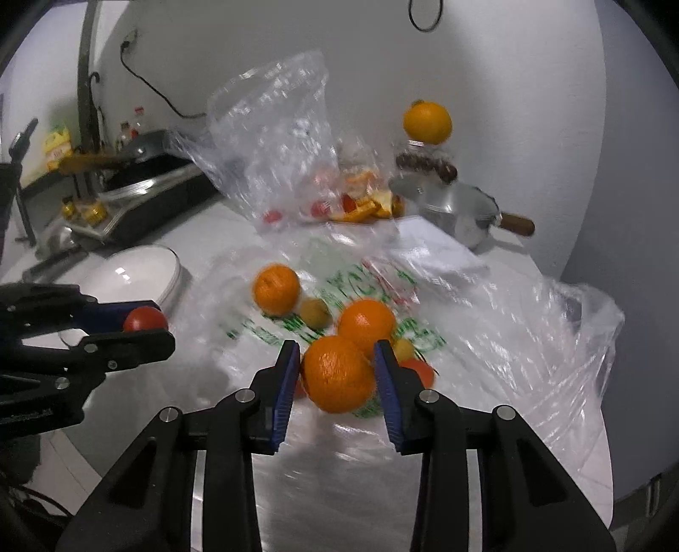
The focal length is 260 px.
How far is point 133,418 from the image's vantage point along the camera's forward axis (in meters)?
0.137

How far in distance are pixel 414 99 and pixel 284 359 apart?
60.5 centimetres

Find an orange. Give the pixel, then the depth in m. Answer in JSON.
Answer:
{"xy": [337, 373], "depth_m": 0.111}

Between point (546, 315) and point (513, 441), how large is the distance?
27.0 centimetres

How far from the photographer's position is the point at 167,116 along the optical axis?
59.5cm

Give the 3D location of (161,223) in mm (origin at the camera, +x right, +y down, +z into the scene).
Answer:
(-321, -101, 397)

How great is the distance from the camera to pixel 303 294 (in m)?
0.258

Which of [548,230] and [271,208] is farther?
[548,230]

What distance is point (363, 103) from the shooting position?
506 millimetres

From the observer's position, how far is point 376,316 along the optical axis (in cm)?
17.1

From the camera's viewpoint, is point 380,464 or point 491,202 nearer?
point 380,464

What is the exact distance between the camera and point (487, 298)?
0.842ft

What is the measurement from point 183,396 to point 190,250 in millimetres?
235

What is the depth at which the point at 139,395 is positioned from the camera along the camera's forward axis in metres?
0.154

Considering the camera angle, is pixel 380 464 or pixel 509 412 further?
pixel 380 464

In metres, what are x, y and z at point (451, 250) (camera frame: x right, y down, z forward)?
(0.103, -0.024, 0.217)

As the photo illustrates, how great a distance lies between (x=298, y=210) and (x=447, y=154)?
30.1cm

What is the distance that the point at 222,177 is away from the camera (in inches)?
16.14
